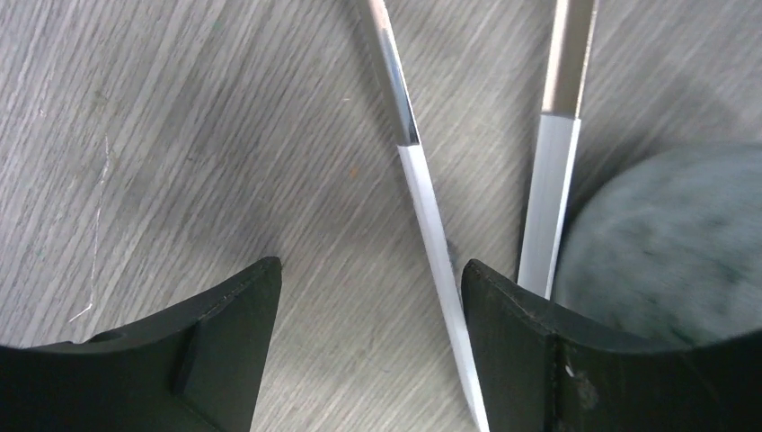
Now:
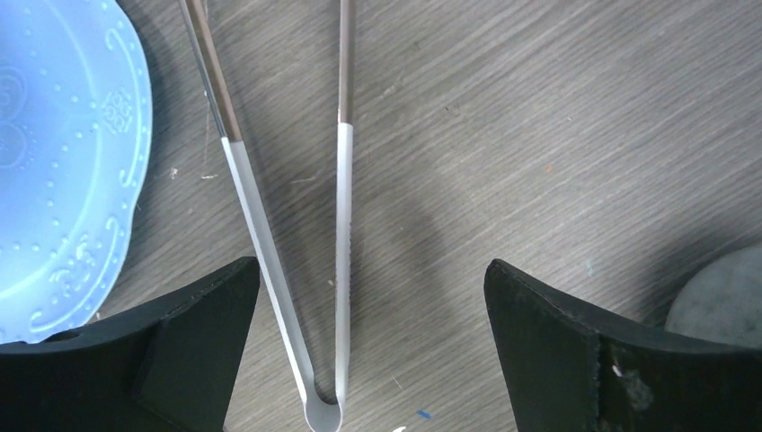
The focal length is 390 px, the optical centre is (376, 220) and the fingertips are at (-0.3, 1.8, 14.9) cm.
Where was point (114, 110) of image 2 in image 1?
out of view
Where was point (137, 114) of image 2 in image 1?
out of view
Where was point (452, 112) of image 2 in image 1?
[199, 160]
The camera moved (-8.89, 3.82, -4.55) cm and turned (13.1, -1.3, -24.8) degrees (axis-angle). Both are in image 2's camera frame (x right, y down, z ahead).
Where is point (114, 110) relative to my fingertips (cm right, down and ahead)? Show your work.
Match in image 1: out of view, so can't triangulate
Depth ≈ 18.3 cm
Right of the camera ≈ -12.5 cm
Down from the camera ≈ -5.3 cm
Offset = (right, down, depth) - fingertips = (-12.5, -5.3, 18.3) - (-0.3, 1.8, 14.9) = (-12.2, -7.1, 3.4) cm
Between the fingers? no
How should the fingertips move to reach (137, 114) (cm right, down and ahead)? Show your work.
Match in image 1: out of view, so can't triangulate
Depth ≈ 17.3 cm
Right of the camera = (x - centre x) × depth / focal length = (137 - 376) × 17.3 / 390 = -10.6 cm
Down from the camera = (y - centre y) × depth / focal length = (114 - 220) × 17.3 / 390 = -4.7 cm
Offset = (right, down, depth) - fingertips = (-10.6, -4.7, 17.3) - (-0.3, 1.8, 14.9) = (-10.3, -6.5, 2.4) cm
Between the fingers? no
